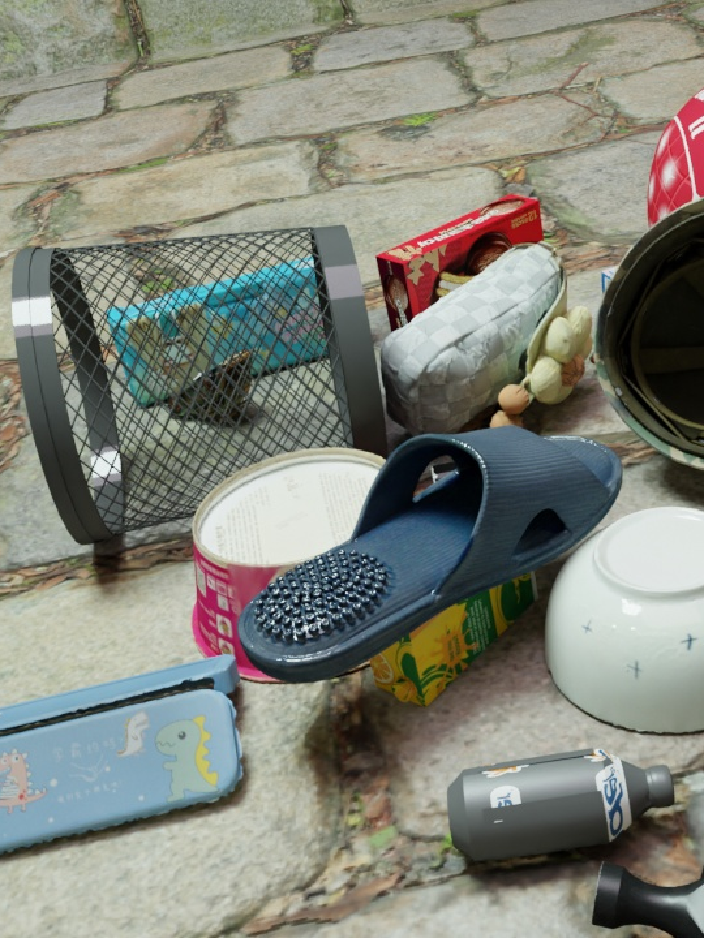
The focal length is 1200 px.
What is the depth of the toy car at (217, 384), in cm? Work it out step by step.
Edge pixels: (170, 409), (253, 358)
True size across the line of sight ≈ 8.5 cm
Size in pixels = √((253 - 170)² + (409 - 358)²) = 97 px
Depth = focal length · true size / size in pixels = 1200 · 8.5 / 97 = 105.2 cm
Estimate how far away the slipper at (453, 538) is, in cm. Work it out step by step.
Edge pixels: (242, 647), (609, 448)
True size across the line of sight ≈ 24.0 cm
Size in pixels = √((609 - 242)² + (647 - 448)²) = 417 px
Depth = focal length · true size / size in pixels = 1200 · 24.0 / 417 = 69.1 cm
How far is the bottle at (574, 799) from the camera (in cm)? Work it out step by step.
Edge pixels: (448, 821), (673, 783)
True size across the line of sight ≈ 11.3 cm
Size in pixels = √((673 - 448)² + (821 - 783)²) = 228 px
Depth = focal length · true size / size in pixels = 1200 · 11.3 / 228 = 59.5 cm
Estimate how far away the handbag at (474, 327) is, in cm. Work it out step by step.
Edge pixels: (387, 407), (566, 282)
True size across the line of sight ≈ 17.3 cm
Size in pixels = √((566 - 387)² + (407 - 282)²) = 218 px
Depth = focal length · true size / size in pixels = 1200 · 17.3 / 218 = 95.2 cm
